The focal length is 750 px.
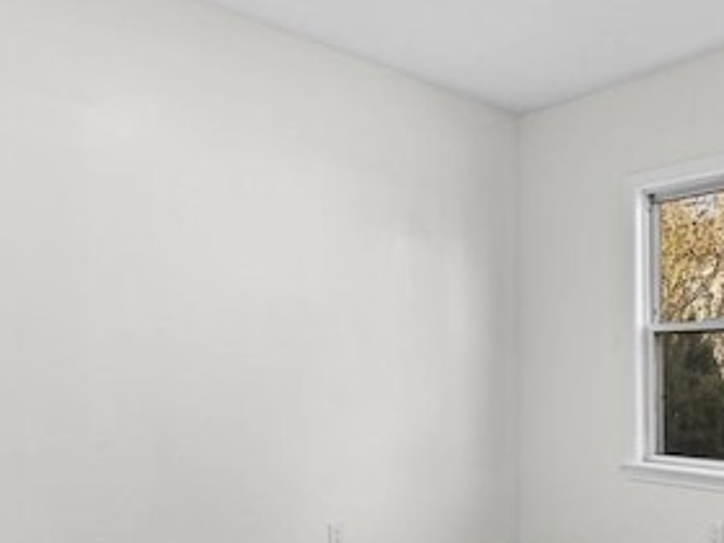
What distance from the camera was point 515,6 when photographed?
126 inches

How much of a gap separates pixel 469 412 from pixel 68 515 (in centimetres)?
200

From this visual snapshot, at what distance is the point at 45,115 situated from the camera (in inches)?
119

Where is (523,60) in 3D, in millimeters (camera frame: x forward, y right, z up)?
(3732, 808, 1013)

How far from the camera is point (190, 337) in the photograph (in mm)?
3210

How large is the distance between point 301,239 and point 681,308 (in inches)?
74.7

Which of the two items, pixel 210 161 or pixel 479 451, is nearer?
pixel 210 161

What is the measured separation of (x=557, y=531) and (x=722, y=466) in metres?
1.07

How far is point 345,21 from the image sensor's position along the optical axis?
11.5 feet

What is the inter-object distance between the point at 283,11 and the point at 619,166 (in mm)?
1766

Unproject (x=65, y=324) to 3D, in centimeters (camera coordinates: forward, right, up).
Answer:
(297, -103, -21)

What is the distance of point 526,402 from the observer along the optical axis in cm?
424

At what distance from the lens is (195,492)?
3.14m

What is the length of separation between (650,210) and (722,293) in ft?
1.98

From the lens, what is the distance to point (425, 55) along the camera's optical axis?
378 centimetres

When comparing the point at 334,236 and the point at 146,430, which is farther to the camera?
the point at 334,236

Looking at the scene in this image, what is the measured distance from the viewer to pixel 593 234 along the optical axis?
3.95 m

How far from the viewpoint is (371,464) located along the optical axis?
3.64 meters

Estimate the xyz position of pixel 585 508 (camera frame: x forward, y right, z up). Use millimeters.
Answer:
(3783, 1201, -1275)

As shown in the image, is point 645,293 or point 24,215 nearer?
point 24,215

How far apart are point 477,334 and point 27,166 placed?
2235 mm
